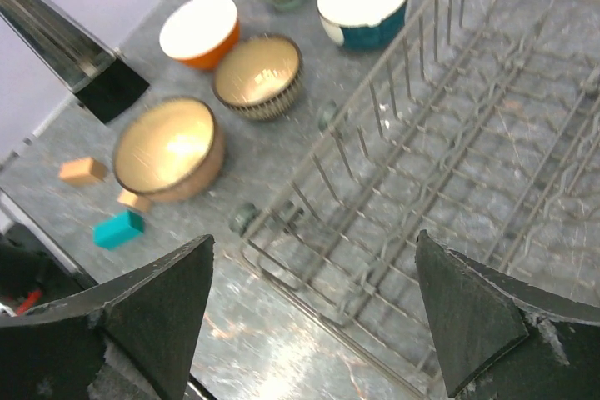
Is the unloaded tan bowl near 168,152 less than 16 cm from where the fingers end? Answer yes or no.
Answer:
no
